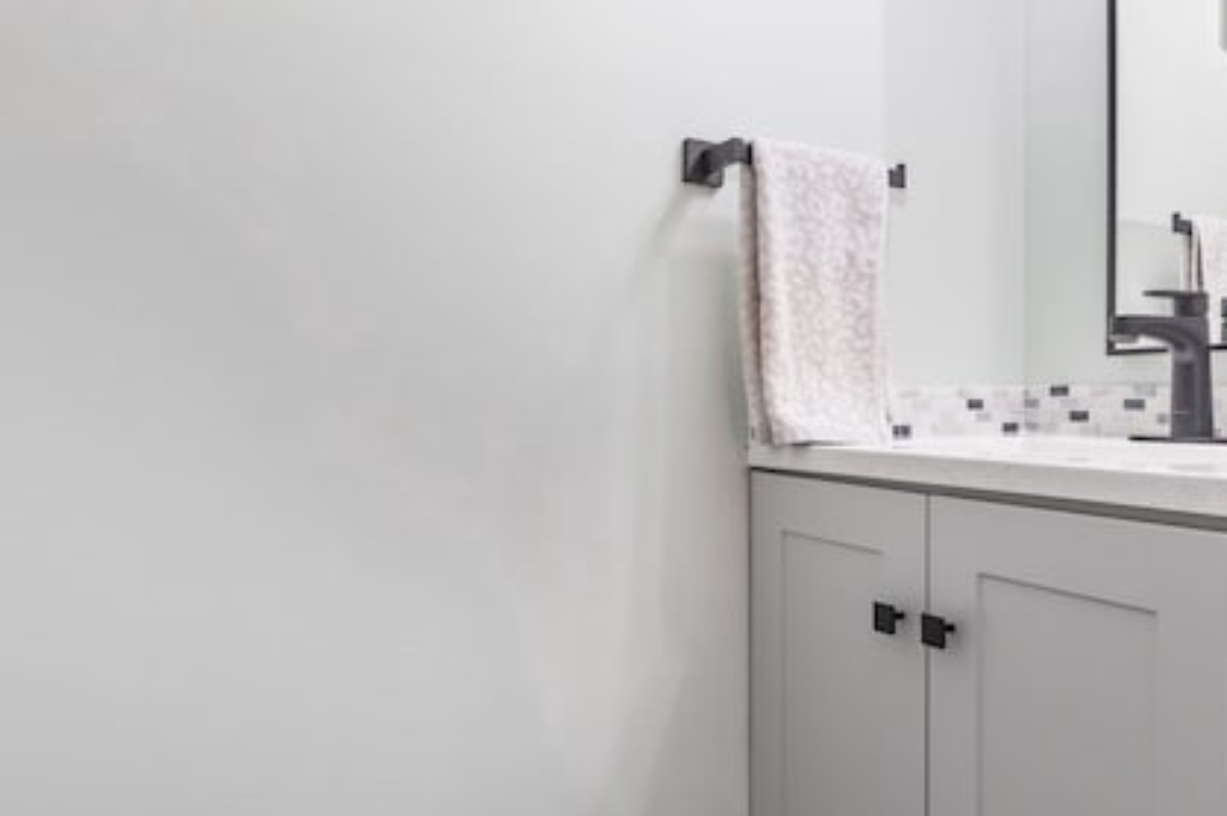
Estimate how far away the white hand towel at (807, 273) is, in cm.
122.5
